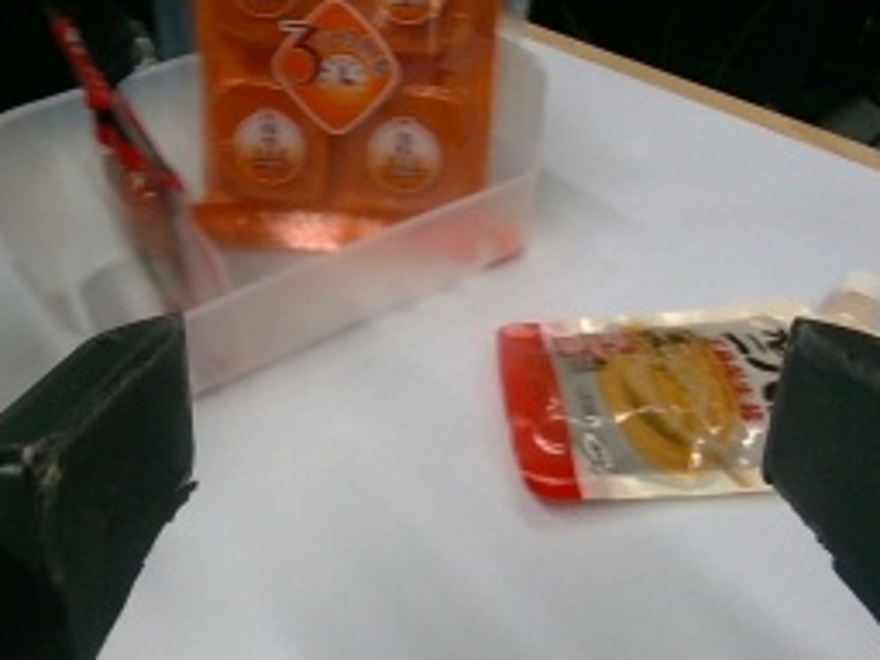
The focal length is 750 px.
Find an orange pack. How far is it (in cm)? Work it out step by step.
Position in the image: (348, 1)
Opposite edges: (204, 82), (493, 82)
Apparent size = 493 - 204 = 289 px
Actual size ~ 14.2 cm
Depth = focal length * actual size / apparent size = 750 * 14.2 / 289 = 36.9 cm
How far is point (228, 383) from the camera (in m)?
0.33
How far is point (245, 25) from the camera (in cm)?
35.3
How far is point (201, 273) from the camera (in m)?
0.29
